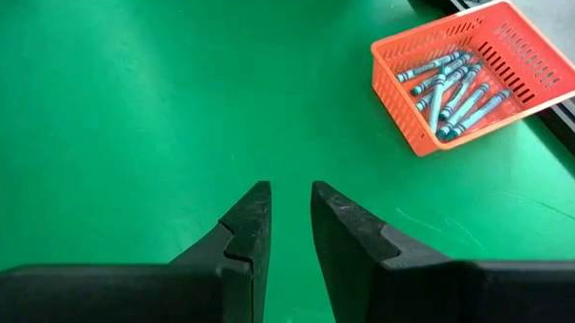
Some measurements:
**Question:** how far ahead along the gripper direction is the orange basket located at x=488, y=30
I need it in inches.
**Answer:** 9.7 in.

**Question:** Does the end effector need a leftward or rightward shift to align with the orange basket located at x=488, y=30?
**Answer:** Right.

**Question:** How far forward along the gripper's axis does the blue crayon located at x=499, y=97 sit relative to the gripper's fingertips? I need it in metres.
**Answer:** 0.212 m.

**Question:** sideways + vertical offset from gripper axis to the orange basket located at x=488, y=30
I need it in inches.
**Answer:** 8.6 in right and 2.1 in up.

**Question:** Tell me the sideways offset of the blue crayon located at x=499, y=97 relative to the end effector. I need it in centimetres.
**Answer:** 22.0 cm right.

